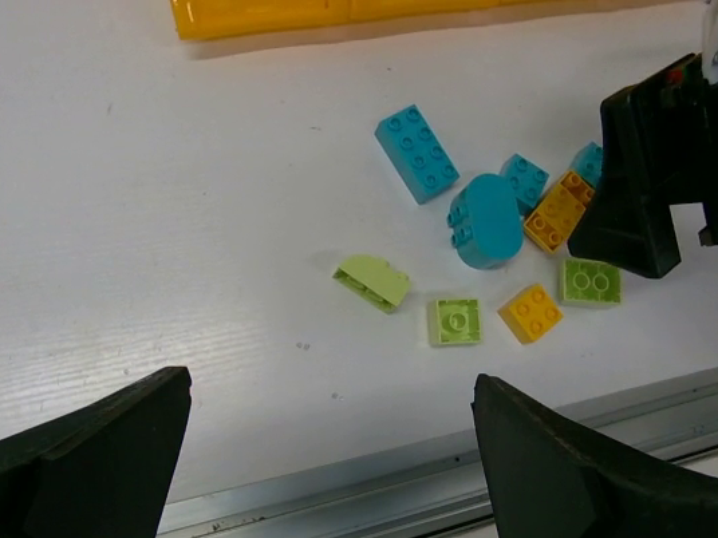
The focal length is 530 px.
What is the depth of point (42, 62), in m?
0.354
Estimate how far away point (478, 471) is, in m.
0.388
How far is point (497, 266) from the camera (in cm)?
39.6
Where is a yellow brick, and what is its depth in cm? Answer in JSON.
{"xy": [529, 313], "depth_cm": 37.4}
